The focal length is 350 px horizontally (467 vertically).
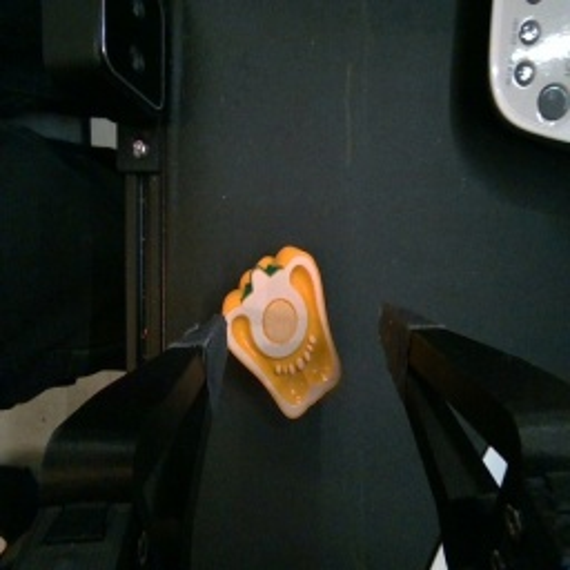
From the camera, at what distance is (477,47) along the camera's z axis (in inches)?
8.07

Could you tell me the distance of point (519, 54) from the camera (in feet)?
0.588

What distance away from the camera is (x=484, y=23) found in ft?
0.671

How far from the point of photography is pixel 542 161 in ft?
0.679
